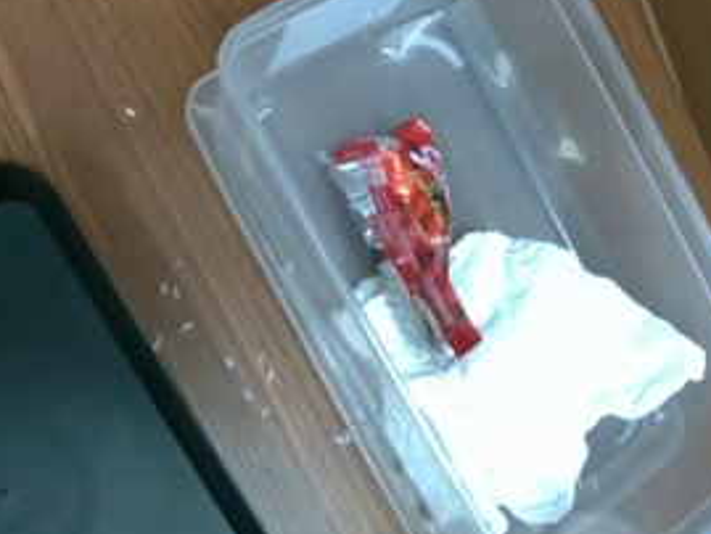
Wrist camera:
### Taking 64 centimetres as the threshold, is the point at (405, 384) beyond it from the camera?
no

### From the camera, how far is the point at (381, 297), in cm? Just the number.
46.0

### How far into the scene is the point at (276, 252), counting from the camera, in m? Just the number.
0.465

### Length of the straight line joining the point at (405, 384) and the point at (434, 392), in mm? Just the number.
16

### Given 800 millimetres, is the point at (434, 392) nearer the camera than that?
yes

